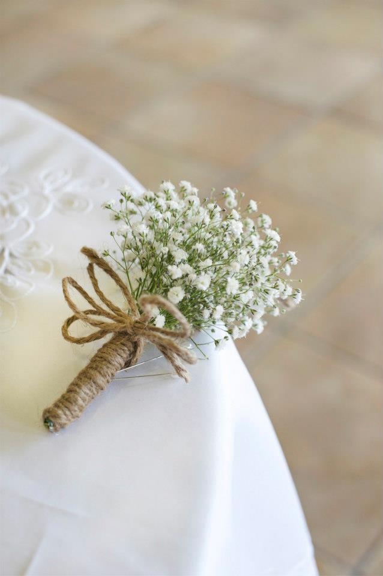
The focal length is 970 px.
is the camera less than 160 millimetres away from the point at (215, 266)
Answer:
no
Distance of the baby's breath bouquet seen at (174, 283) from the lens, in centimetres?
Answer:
36.9
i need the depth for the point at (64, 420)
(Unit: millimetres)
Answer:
357
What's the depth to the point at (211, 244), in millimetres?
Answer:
373
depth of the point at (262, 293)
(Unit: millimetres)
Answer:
374
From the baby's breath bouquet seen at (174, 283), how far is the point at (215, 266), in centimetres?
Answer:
1.7
